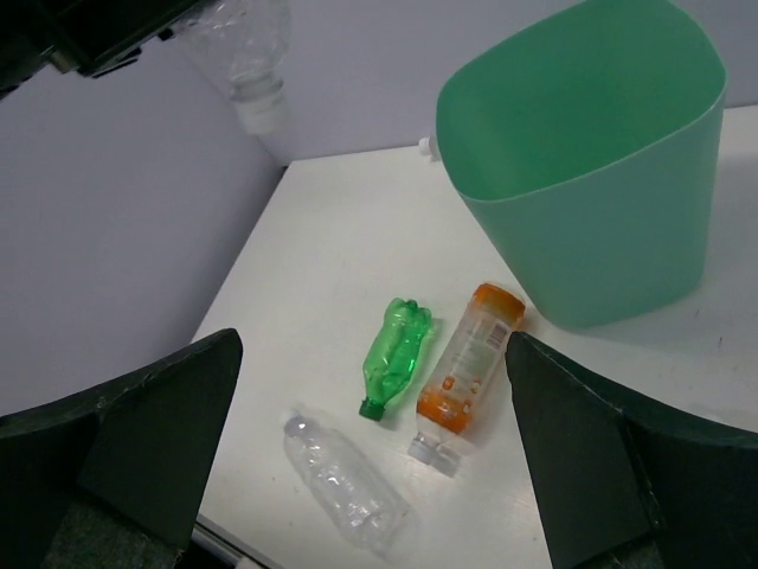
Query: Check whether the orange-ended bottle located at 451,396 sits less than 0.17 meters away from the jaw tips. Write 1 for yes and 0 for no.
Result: 0
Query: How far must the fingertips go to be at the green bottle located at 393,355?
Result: My estimate: 449 millimeters.
